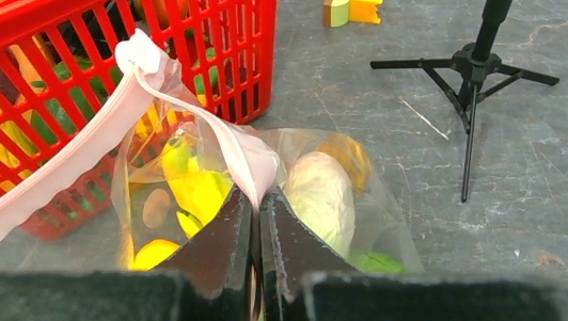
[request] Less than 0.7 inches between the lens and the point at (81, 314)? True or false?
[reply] false
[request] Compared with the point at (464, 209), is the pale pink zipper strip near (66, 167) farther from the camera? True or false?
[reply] false
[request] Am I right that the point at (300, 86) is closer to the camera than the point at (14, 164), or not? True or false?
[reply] false
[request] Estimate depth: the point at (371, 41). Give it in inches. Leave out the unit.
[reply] 21
